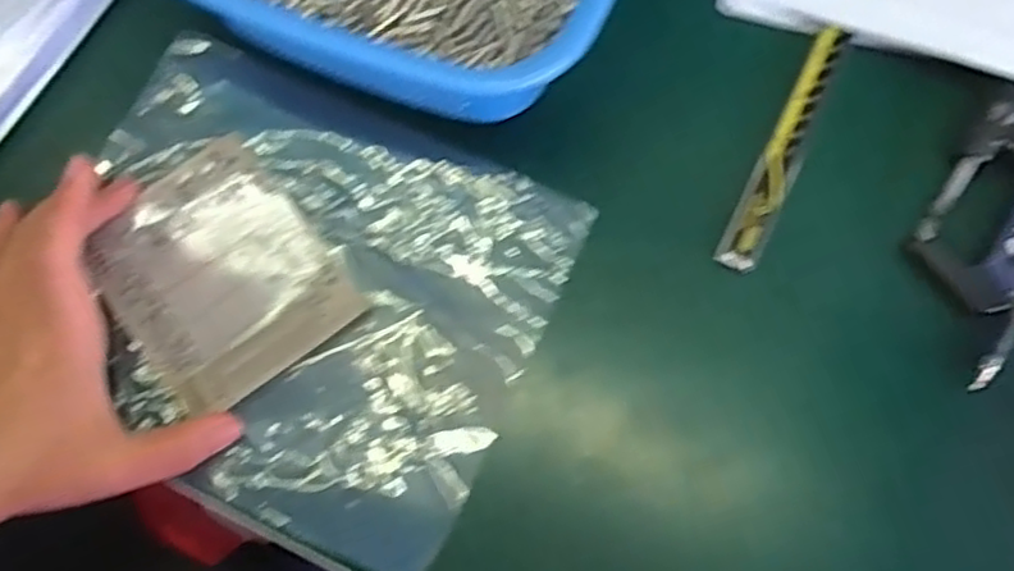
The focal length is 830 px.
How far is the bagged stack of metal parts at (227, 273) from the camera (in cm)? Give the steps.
Edges: (151, 181), (289, 366)
True size ~ 10.3 cm
Apparent size = sqrt((289 - 151)**2 + (366 - 181)**2) = 231 px
Distance from the camera = focal length * true size / apparent size = 830 * 10.3 / 231 = 37.0 cm
